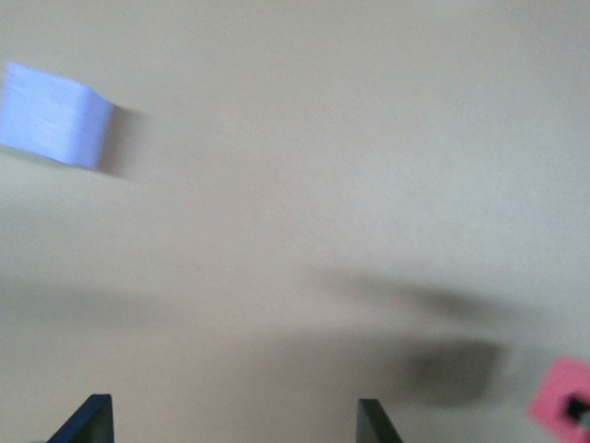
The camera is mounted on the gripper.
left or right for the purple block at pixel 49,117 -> left
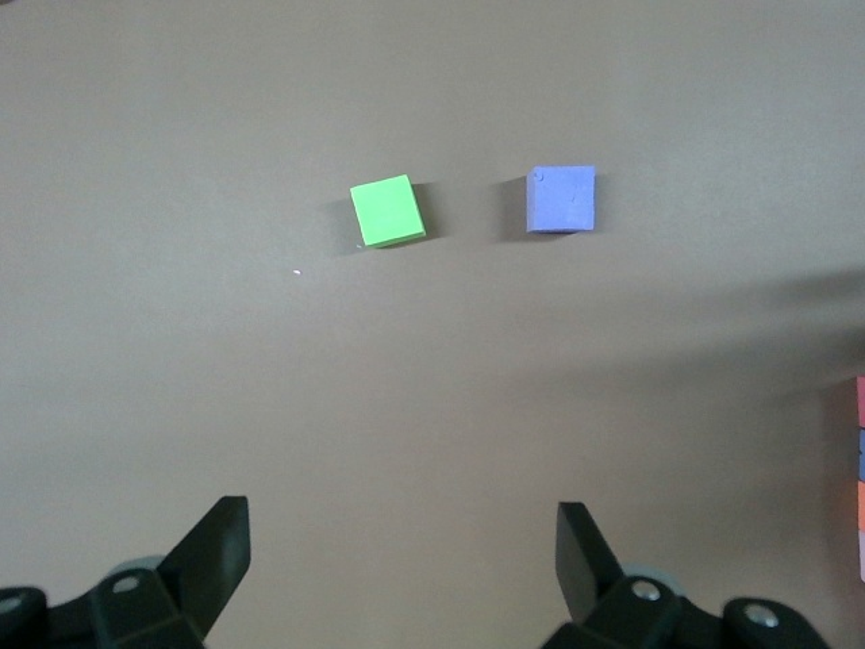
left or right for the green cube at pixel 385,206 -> left
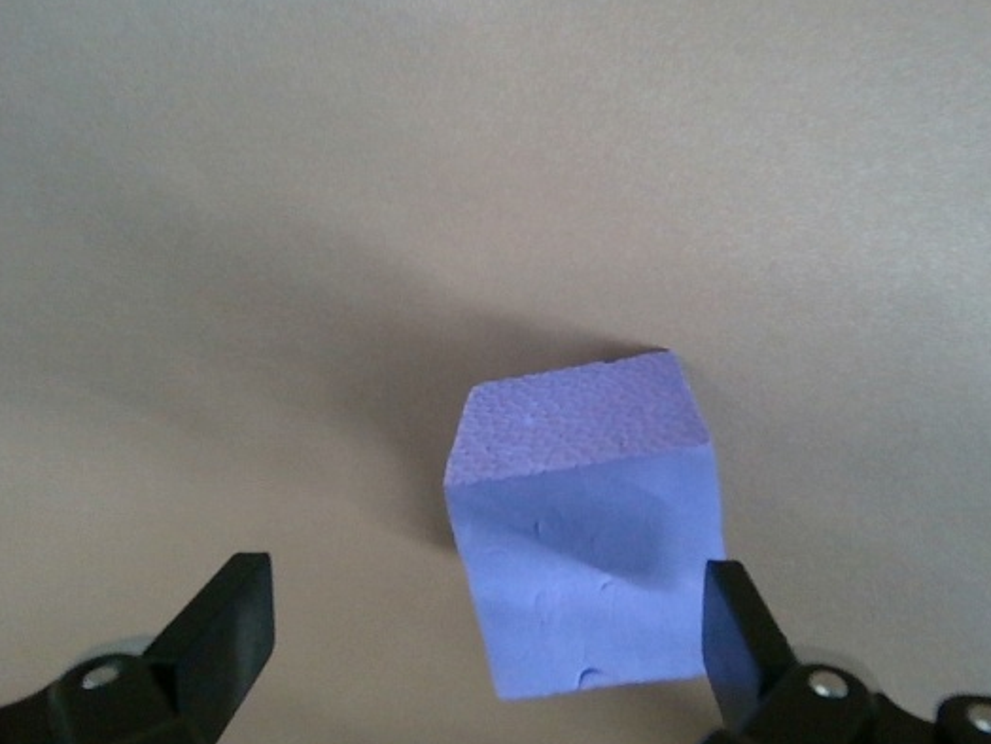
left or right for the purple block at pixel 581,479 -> right
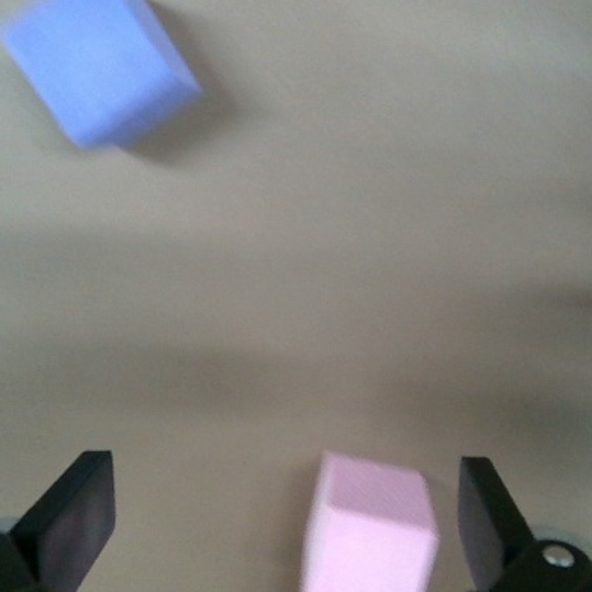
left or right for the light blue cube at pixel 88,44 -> left
